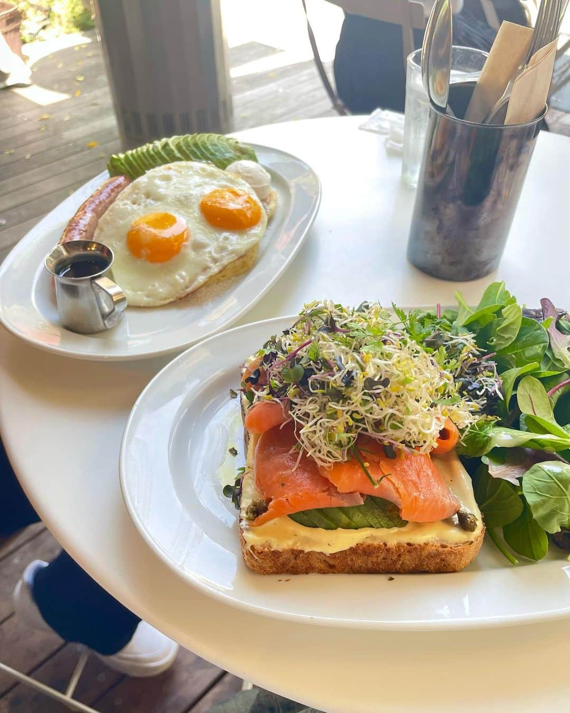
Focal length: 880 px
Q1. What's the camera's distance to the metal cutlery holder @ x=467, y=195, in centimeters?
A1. 57.0 centimeters.

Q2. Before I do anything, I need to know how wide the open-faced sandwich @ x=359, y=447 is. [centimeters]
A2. 10.4 centimeters.

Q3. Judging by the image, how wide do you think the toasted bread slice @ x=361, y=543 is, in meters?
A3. 0.119 meters.

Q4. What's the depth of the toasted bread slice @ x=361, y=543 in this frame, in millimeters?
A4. 429 millimeters.

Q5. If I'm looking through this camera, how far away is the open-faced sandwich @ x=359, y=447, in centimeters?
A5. 44.0 centimeters.

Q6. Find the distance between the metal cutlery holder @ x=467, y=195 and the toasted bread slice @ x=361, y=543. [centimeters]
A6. 25.4 centimeters.

